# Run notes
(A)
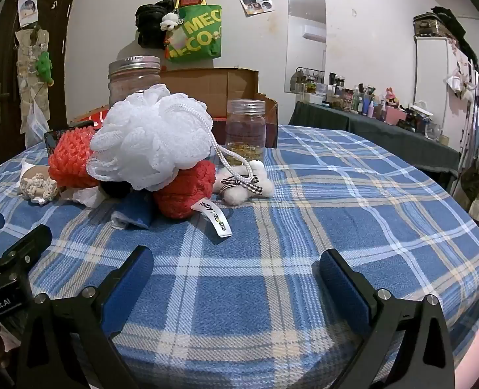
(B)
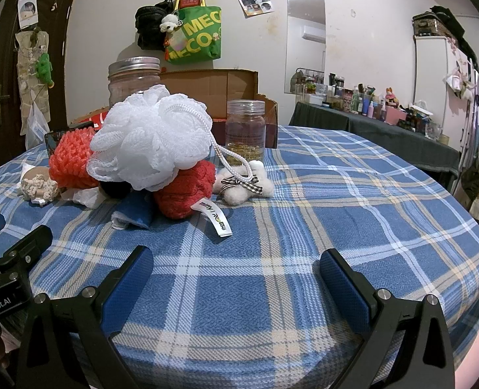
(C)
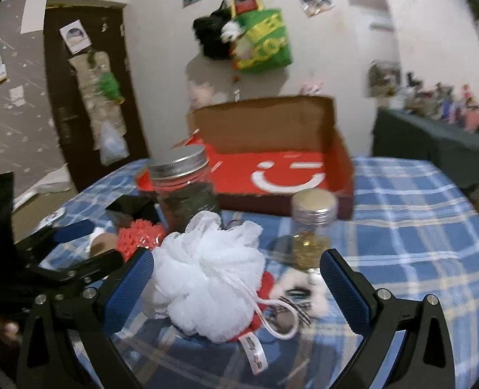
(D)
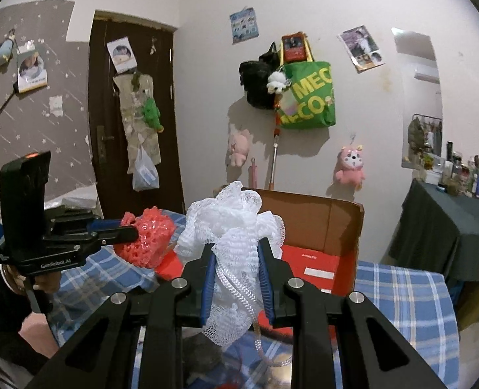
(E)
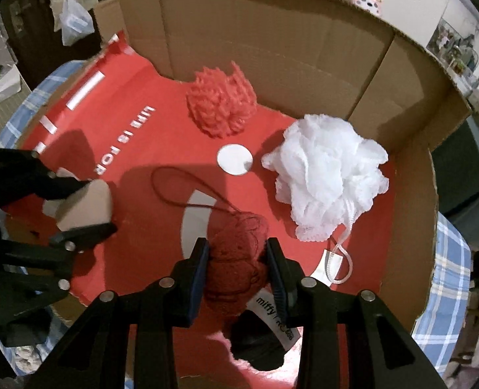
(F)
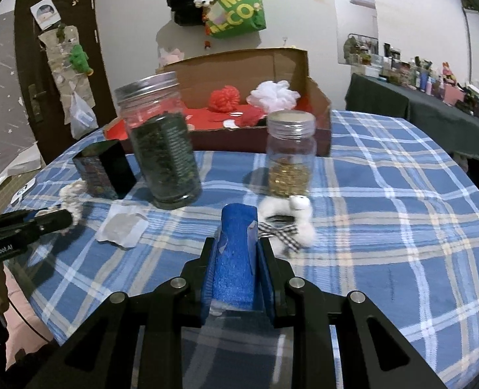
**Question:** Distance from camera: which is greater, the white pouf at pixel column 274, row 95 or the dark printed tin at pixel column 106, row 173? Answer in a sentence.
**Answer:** It's the white pouf.

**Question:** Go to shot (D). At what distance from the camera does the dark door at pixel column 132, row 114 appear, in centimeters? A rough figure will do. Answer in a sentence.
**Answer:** It's about 126 centimeters away.

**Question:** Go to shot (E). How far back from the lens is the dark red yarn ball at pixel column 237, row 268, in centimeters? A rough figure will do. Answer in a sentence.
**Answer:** That's 10 centimeters.

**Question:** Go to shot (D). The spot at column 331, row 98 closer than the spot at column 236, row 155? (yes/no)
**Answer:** yes

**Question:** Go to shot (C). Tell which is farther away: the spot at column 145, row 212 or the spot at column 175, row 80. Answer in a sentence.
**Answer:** That would be the spot at column 175, row 80.

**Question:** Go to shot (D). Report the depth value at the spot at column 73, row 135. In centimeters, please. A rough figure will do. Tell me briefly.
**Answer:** About 88 centimeters.

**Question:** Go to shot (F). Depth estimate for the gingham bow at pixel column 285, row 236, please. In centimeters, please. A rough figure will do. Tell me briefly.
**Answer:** Around 14 centimeters.

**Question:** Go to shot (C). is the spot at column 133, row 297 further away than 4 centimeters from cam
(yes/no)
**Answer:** yes

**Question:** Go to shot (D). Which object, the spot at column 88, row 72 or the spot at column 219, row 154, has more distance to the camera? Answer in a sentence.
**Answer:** It's the spot at column 219, row 154.

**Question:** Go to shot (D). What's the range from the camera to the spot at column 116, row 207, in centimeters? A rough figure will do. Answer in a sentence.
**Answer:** It's about 129 centimeters away.

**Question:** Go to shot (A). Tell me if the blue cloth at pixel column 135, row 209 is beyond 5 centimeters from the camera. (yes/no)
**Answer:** yes

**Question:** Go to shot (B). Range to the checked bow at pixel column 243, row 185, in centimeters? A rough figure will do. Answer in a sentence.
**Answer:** The checked bow at pixel column 243, row 185 sits about 17 centimeters away.

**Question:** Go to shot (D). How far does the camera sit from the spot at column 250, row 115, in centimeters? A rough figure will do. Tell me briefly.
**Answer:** Somewhere near 133 centimeters.

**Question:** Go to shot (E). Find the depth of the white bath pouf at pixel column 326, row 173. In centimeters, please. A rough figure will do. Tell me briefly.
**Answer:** 12 centimeters, roughly.

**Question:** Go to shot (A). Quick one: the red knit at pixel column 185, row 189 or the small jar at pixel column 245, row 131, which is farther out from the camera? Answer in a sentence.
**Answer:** The more distant is the small jar.

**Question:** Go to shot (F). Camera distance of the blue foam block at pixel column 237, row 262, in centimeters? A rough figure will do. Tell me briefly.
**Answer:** 11 centimeters, roughly.

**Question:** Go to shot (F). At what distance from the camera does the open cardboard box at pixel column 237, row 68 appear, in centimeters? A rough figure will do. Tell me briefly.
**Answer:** 41 centimeters.

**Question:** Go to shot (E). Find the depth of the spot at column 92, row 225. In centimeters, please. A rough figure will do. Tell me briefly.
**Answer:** Somewhere near 12 centimeters.

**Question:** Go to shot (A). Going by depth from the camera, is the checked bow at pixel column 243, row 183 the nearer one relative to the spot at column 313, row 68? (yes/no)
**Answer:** yes

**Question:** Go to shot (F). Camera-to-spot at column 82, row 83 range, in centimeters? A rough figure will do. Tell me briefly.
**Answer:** Estimated at 97 centimeters.

